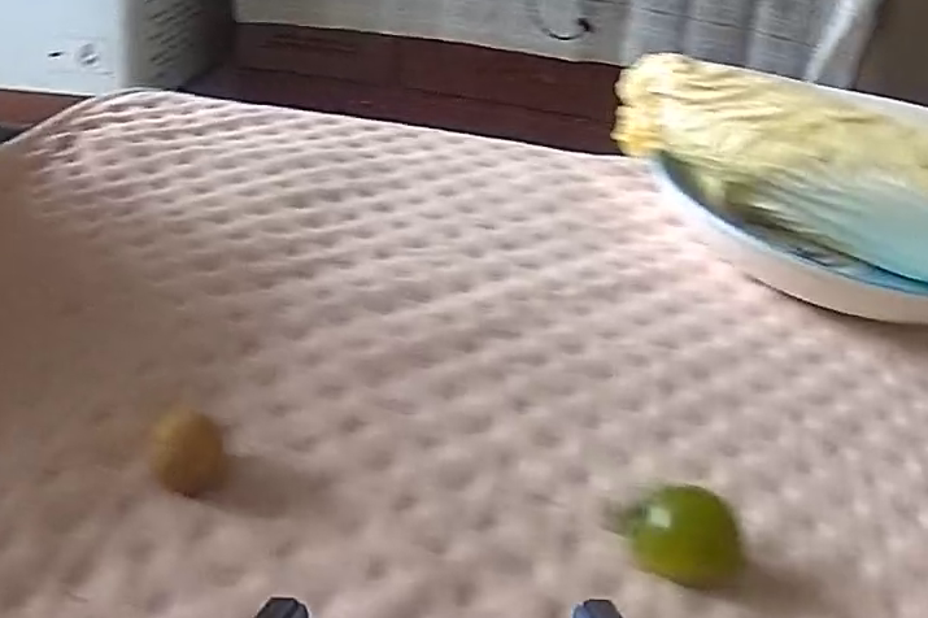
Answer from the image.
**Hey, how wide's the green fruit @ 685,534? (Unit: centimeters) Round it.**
about 3 cm

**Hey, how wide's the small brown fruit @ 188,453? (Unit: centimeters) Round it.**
about 2 cm

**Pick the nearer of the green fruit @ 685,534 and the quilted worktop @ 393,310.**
the green fruit

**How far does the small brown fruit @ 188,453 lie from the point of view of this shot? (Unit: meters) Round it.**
about 0.27 m

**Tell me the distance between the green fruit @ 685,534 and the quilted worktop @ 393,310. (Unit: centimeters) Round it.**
about 16 cm

